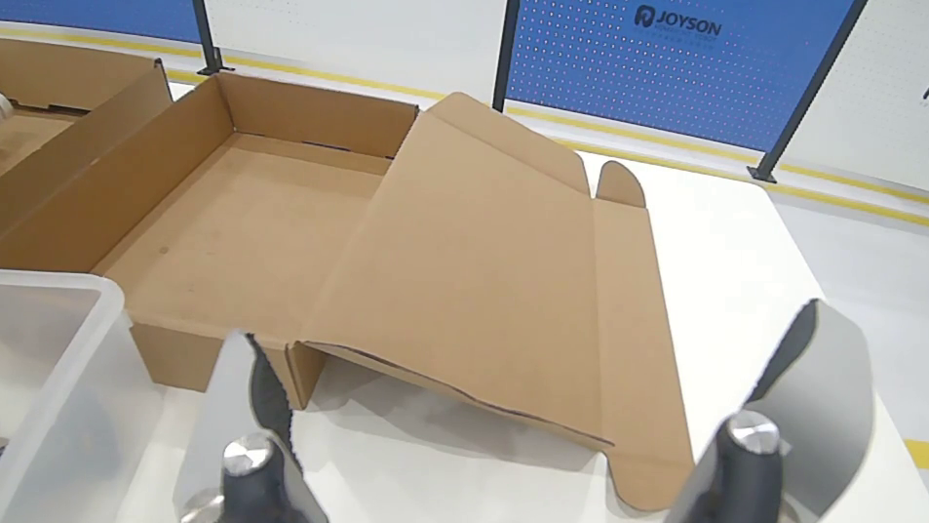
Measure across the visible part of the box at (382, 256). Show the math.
Physical size ~ 47.8 cm
Edges: (73, 175), (668, 332)
Apparent size = sqrt((668 - 73)**2 + (332 - 175)**2) = 615 px
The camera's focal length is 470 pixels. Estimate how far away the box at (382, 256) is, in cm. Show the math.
Depth = focal length * physical size / apparent size = 470 * 47.8 / 615 = 36.5 cm
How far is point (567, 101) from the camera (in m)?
2.35
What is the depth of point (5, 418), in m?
0.26
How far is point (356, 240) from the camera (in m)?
0.32
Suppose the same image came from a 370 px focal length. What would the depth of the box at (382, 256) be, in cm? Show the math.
Depth = focal length * physical size / apparent size = 370 * 47.8 / 615 = 28.8 cm
